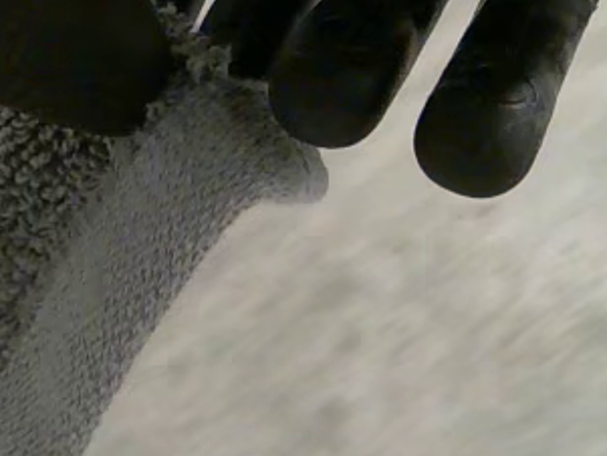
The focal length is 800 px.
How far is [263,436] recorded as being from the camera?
1.693 feet

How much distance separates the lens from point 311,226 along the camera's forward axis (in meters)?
0.534

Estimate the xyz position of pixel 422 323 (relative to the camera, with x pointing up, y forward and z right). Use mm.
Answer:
(-61, 525, 75)

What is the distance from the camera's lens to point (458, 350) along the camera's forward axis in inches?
20.54

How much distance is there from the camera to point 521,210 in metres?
0.533

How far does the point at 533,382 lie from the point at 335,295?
13.4 centimetres

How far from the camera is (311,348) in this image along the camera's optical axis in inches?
20.62

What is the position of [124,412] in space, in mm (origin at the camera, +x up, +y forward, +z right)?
(-121, 519, -118)

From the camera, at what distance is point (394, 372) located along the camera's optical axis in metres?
0.521

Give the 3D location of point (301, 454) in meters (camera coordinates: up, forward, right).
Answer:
(-0.144, 0.514, -0.002)

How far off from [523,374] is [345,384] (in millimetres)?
111

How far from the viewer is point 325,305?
52.7cm

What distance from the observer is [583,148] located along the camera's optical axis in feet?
1.764

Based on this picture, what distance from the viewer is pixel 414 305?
526mm

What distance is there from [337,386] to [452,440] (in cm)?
7.8
